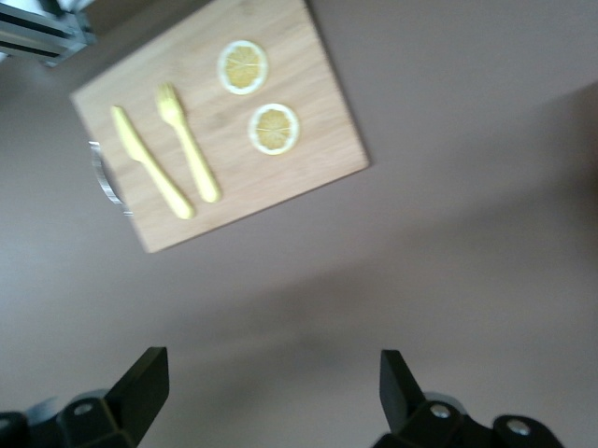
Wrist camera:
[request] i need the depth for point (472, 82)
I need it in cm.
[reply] About 38.0 cm.
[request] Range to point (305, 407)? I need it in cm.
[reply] 53.8 cm, roughly.
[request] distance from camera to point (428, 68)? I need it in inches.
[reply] The camera is 15.2 in from point (428, 68).
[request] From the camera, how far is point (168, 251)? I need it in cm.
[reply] The camera is 52.5 cm from point (168, 251).
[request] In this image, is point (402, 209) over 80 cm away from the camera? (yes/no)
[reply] No
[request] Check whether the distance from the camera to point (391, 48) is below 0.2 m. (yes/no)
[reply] No
